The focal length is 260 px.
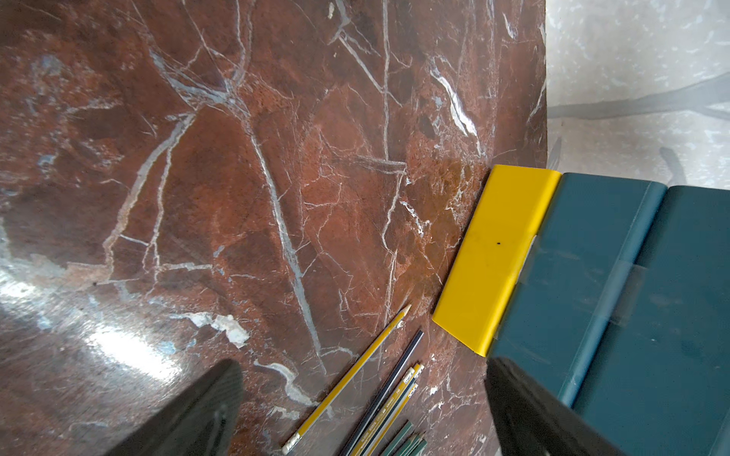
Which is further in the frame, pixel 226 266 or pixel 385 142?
pixel 385 142

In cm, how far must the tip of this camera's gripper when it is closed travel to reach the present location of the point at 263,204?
12.3

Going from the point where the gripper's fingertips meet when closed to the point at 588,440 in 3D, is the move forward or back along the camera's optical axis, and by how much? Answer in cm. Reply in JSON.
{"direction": "back", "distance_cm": 3.7}

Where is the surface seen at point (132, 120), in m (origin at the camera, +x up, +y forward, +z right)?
(0.050, 0.126, -0.114)

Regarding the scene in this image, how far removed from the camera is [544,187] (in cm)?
26.7

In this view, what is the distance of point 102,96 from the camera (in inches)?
4.67

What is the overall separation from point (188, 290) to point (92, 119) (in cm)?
9.5

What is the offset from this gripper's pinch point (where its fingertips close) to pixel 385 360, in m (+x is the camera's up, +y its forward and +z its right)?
(-0.097, 0.206, 0.026)

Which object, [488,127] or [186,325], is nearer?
[186,325]

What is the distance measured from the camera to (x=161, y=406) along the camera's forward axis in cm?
16.8

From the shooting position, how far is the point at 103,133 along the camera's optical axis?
0.122 m

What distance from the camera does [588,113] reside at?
1.243 ft

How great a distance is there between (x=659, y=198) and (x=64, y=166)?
389mm

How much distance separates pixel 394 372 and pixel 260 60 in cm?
32.1

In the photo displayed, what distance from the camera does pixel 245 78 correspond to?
150mm

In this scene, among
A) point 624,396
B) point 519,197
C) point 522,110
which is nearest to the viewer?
point 624,396

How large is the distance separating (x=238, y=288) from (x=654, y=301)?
0.310 meters

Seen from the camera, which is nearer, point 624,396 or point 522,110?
point 624,396

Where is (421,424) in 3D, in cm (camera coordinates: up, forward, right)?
(-28.9, 40.0, 9.1)

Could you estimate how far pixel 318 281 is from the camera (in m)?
0.216

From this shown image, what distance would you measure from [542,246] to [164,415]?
30.3cm

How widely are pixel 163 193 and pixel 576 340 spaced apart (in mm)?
322

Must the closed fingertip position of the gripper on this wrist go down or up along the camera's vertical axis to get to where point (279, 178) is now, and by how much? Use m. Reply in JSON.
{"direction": "up", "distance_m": 0.082}

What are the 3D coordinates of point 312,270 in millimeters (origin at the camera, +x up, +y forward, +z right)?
(-33, 211, -42)

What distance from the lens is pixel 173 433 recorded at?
0.063m

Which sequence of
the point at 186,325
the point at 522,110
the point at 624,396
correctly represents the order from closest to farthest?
the point at 186,325 < the point at 624,396 < the point at 522,110

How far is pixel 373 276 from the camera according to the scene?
0.835ft
